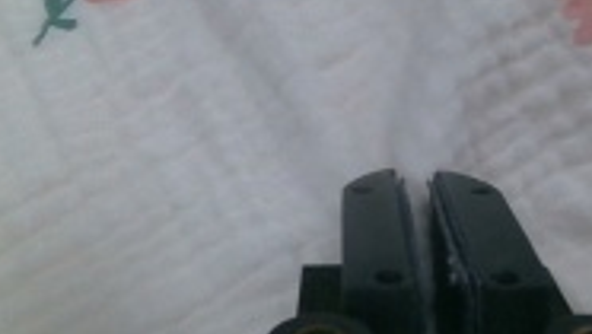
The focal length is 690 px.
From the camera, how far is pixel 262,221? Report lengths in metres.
around 0.111 metres
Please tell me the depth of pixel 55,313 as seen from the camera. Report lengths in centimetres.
around 10.9 centimetres
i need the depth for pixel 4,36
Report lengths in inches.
around 6.0 inches
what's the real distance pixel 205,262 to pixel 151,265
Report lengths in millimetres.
around 9 millimetres
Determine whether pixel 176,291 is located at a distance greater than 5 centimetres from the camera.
yes
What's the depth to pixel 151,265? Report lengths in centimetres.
around 11.0 centimetres
